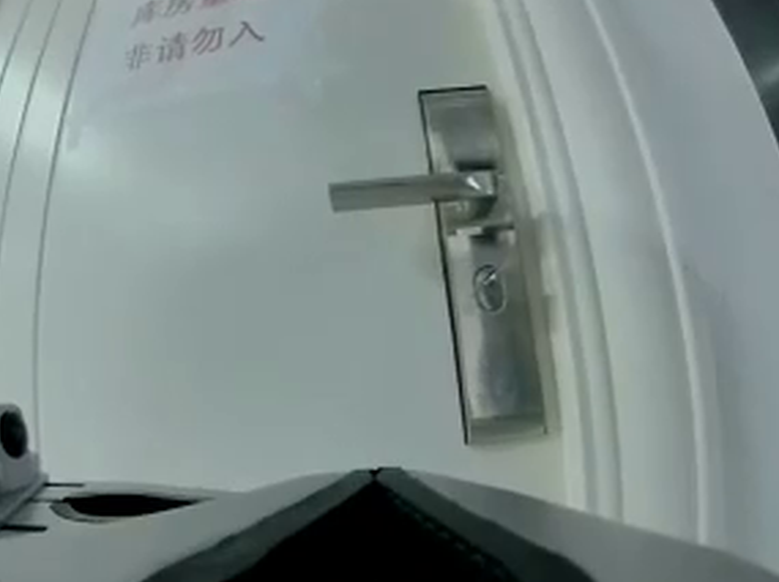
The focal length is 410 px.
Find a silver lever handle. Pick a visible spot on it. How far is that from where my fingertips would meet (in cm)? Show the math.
Where the fingertips would meet: pixel (353, 467), depth ≈ 10.7 cm
Silver lever handle: pixel (414, 195), depth ≈ 30.3 cm
Ahead = object depth - fingertip depth = 30.3 - 10.7 = 19.6 cm
Right of the fingertips ≈ 3.3 cm
Down from the fingertips ≈ -11.2 cm
Total distance = √(ahead² + right² + down²) = √(19.6² + 3.3² + (-11.2)²) = 22.8 cm
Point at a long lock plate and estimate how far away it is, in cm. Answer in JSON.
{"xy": [487, 315], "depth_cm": 33.9}
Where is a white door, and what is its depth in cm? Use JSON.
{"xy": [211, 260], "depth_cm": 37.1}
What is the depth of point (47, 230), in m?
0.386
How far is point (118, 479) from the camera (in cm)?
32.8
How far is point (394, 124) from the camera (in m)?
0.391
